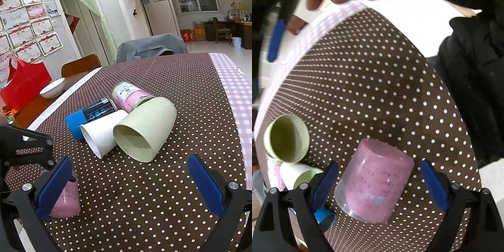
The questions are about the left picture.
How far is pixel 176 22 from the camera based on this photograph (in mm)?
2698

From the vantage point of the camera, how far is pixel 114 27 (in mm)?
1944

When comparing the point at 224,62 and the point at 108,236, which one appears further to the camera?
the point at 224,62

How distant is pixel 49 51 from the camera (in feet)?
3.739

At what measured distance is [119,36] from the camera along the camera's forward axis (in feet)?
6.689

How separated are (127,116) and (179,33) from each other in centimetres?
379.6

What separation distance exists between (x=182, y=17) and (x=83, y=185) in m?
4.895

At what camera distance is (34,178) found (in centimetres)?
26.8

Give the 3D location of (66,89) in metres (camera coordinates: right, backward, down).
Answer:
(-0.319, -0.705, -0.188)

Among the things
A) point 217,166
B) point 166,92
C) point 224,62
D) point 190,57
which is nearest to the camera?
point 217,166

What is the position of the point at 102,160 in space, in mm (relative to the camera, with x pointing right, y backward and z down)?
(-44, -264, 65)

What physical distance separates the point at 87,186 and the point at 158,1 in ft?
12.649

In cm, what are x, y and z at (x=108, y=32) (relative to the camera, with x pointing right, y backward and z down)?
(-29.3, -196.8, -149.2)

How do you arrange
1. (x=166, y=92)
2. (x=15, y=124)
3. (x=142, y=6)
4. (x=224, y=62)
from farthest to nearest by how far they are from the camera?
(x=142, y=6) → (x=15, y=124) → (x=224, y=62) → (x=166, y=92)

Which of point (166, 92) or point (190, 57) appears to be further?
point (190, 57)

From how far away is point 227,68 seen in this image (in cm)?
37.5

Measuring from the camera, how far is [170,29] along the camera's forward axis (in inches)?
113.68

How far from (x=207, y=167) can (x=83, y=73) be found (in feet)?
2.930

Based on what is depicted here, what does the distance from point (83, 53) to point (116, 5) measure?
3.262ft

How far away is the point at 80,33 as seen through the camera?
1.993 meters

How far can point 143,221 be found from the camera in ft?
0.515

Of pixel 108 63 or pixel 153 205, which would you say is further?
pixel 108 63

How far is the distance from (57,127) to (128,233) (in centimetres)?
36.8
